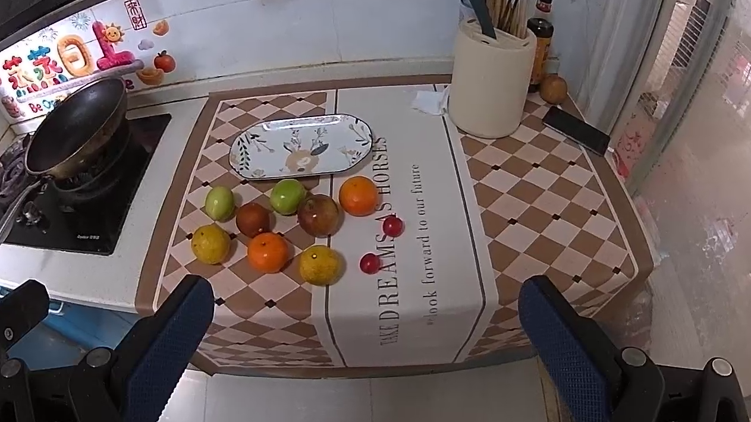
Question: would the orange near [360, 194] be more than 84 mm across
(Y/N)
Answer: N

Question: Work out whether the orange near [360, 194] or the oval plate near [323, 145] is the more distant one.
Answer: The oval plate

